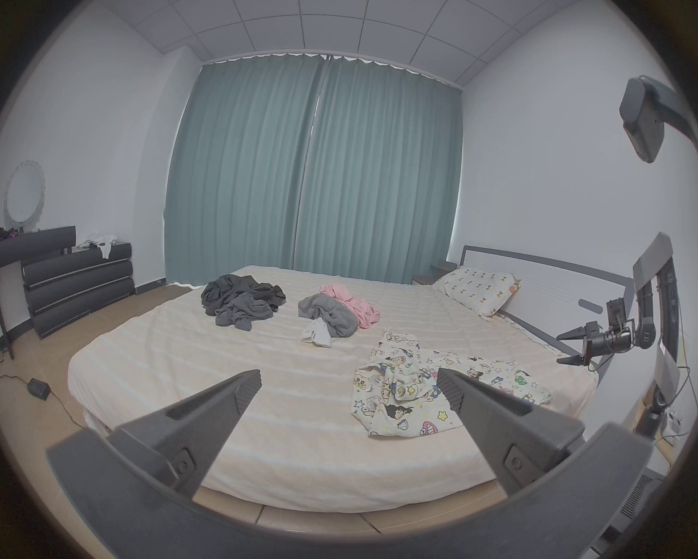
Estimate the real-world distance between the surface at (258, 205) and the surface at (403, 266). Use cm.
162.5 cm
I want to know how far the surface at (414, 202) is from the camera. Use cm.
182.0 cm
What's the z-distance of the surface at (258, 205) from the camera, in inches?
66.6 in
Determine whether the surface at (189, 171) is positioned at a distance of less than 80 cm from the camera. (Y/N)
N
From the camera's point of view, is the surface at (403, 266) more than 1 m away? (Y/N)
Y
